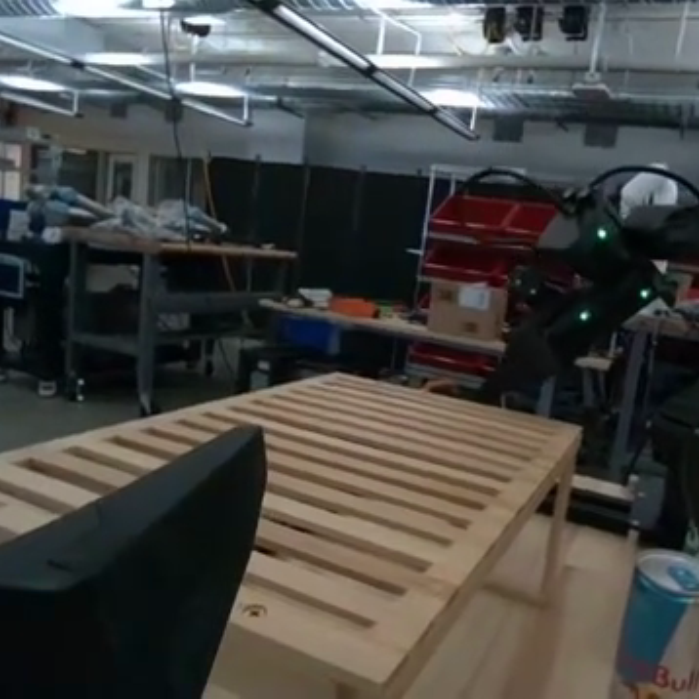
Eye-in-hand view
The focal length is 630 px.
Along the tool axis, the can at (670, 631) sits beyond the tool tip by 0.190 m.
In the gripper's frame, the can at (670, 631)'s up/down displacement from the approach line is 0.219 m down.
In the photo, the can at (670, 631) is found to the right of the gripper.
